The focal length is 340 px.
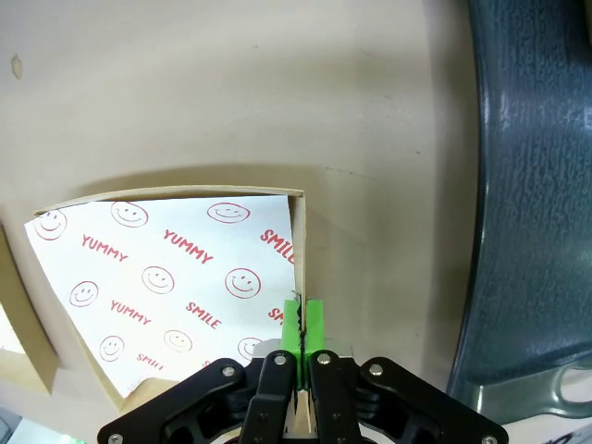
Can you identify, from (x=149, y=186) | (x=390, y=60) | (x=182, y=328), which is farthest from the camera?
(x=182, y=328)

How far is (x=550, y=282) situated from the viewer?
143 mm

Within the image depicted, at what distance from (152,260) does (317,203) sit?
0.267 ft

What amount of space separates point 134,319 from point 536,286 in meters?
0.216

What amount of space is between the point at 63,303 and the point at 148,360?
0.201 ft

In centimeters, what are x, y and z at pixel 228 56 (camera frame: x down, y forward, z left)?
(-7.0, 12.2, 2.9)

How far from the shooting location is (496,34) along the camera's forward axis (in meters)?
0.104

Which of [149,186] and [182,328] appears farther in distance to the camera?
[182,328]

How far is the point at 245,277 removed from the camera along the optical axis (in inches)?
5.84

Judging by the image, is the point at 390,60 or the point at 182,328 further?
the point at 182,328

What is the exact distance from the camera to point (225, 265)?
0.480 feet

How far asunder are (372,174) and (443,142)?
34mm

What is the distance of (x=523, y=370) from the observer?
167 mm

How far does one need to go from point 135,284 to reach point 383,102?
0.470ft

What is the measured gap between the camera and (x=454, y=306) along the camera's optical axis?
6.27 inches

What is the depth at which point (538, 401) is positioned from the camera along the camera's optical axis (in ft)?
0.521

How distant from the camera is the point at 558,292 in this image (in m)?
0.145

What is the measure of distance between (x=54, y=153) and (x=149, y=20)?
8.6 centimetres

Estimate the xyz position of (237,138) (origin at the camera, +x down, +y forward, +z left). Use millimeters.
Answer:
(-38, 135, 26)

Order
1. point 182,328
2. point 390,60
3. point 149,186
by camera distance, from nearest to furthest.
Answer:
point 390,60 → point 149,186 → point 182,328

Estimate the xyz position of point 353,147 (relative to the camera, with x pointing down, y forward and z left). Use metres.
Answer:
(-0.033, 0.133, -0.022)

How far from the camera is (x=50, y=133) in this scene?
0.450ft
